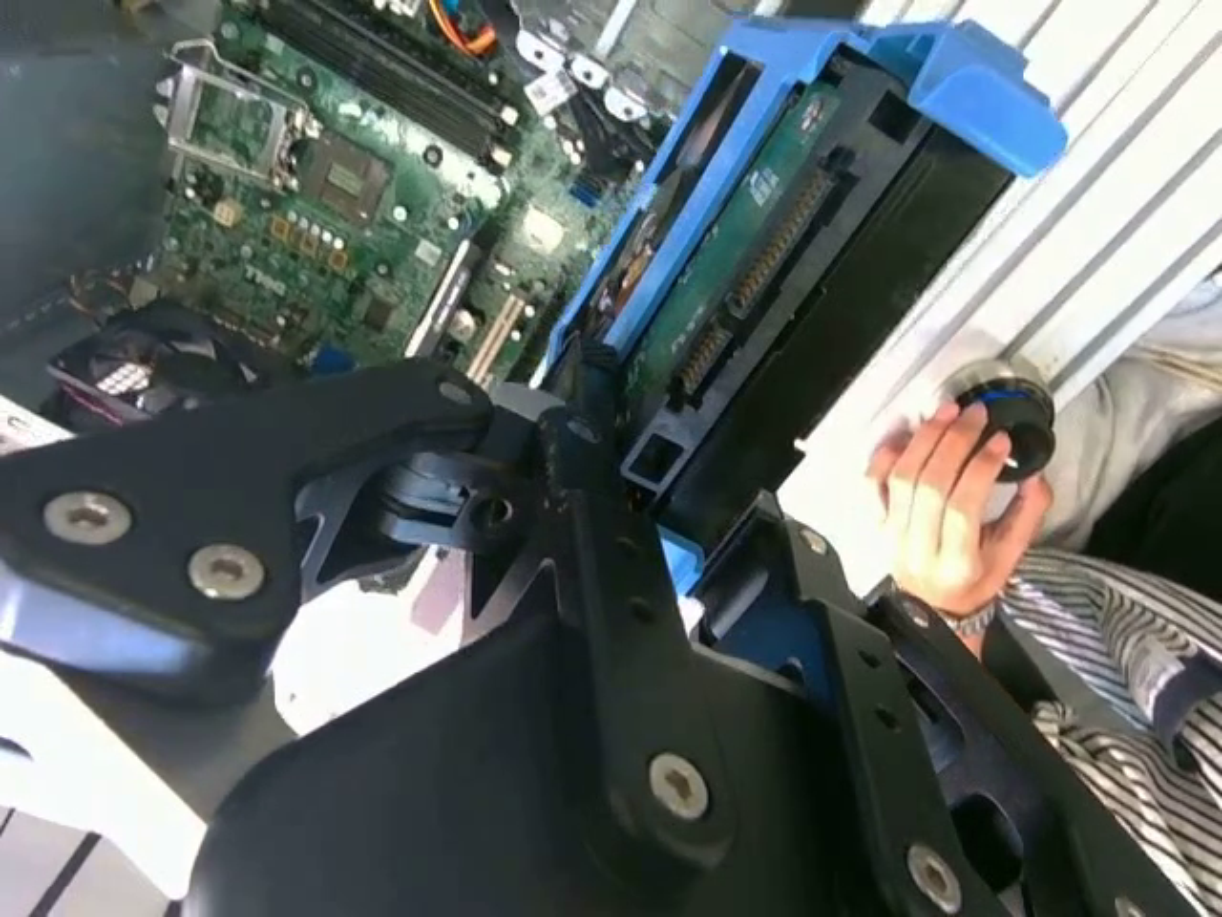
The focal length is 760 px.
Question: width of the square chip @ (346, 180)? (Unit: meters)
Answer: Around 0.044 meters.

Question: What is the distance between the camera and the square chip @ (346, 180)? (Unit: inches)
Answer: Around 16.8 inches.

